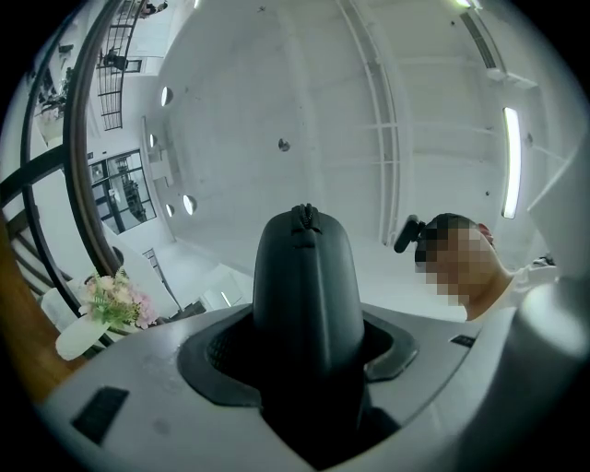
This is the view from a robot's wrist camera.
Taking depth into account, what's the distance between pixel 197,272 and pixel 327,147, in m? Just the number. 3.68
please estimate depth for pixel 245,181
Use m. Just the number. 3.13
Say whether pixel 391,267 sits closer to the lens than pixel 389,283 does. Nope
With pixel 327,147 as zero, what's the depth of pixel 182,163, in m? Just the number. 1.71
